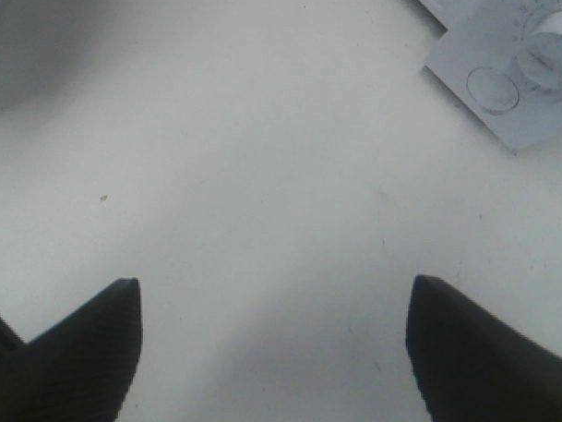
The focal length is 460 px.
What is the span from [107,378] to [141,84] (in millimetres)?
252

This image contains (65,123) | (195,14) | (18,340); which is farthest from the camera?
(195,14)

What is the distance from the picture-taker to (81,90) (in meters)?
0.303

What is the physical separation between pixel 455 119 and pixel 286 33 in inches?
5.60

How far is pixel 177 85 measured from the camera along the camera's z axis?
0.315m

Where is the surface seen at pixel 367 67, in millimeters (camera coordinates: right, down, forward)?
(65, -107, 343)

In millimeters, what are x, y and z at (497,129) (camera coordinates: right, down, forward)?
(152, -57, 327)

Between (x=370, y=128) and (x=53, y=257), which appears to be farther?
(x=370, y=128)

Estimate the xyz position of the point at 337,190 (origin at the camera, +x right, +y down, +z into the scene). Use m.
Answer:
(0.040, -0.014, 0.324)

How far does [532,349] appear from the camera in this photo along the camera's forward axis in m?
0.086

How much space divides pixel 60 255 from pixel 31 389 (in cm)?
23.7

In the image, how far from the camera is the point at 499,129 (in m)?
0.325

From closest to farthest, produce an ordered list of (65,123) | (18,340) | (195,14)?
(18,340) → (65,123) → (195,14)

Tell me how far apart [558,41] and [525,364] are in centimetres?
20.6

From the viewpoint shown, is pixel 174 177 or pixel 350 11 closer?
pixel 174 177

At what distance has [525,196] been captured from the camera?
348mm

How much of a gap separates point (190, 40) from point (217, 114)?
0.058 m

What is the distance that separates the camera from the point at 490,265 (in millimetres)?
334

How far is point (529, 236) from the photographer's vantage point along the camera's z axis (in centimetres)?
34.4

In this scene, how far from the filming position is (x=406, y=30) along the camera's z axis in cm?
35.4

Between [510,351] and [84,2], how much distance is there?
1.097 ft

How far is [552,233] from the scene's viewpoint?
347 mm

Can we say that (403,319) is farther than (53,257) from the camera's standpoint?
Yes
